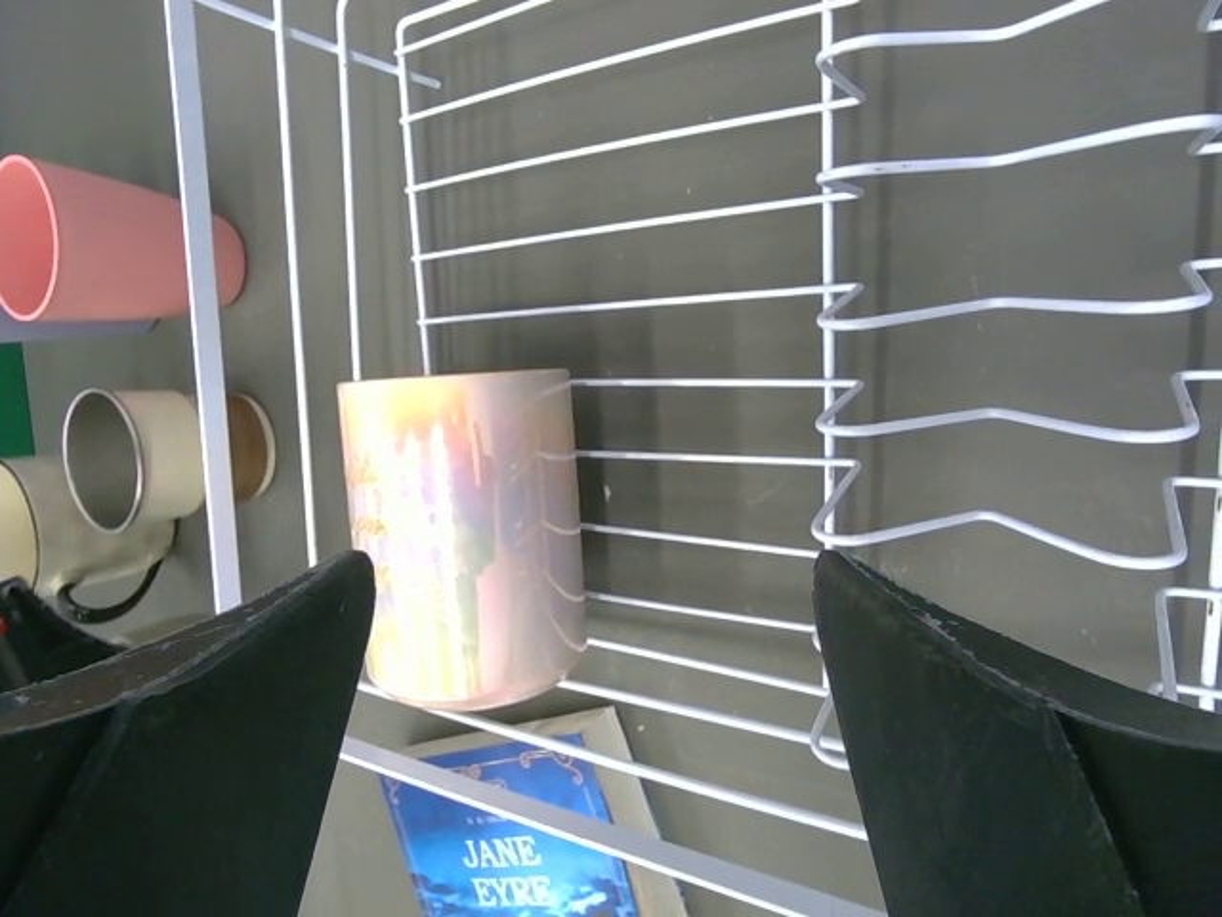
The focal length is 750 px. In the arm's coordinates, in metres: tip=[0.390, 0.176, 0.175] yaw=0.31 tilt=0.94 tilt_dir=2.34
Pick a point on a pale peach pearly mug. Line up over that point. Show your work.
Pale peach pearly mug: pixel (461, 463)
Going straight down, the gripper lands at: (812, 497)
Error right in the image ≈ -0.087 m
Error up in the image ≈ 0.014 m
Image right, in the arm's axes = (cos(yaw), sin(yaw)) = (cos(0.31), sin(0.31)) = (0.952, 0.305)
Image up, in the arm's axes = (-sin(yaw), cos(yaw)) = (-0.305, 0.952)
Move = error right × image right + error up × image up = -0.087 × (0.952, 0.305) + 0.014 × (-0.305, 0.952) = (-0.087, -0.013) m
Goal = tip + move = (0.390, 0.176) + (-0.087, -0.013) = (0.303, 0.163) m
Length of the move = √((-0.087)² + (-0.013)²) = 0.088 m
Lined up already (within 0.02 m)? 0.088 ≥ 0.02, so no
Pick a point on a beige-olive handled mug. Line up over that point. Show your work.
Beige-olive handled mug: pixel (107, 434)
Going straight down, the gripper lands at: (812, 497)
Error right in the image ≈ -0.374 m
Error up in the image ≈ 0.018 m
Image right, in the arm's axes = (cos(yaw), sin(yaw)) = (cos(0.31), sin(0.31)) = (0.952, 0.305)
Image up, in the arm's axes = (-sin(yaw), cos(yaw)) = (-0.305, 0.952)
Move = error right × image right + error up × image up = -0.374 × (0.952, 0.305) + 0.018 × (-0.305, 0.952) = (-0.362, -0.097) m
Goal = tip + move = (0.390, 0.176) + (-0.362, -0.097) = (0.028, 0.079) m
Length of the move = √((-0.362)² + (-0.097)²) = 0.375 m
Lined up already (within 0.02 m)? 0.375 ≥ 0.02, so no
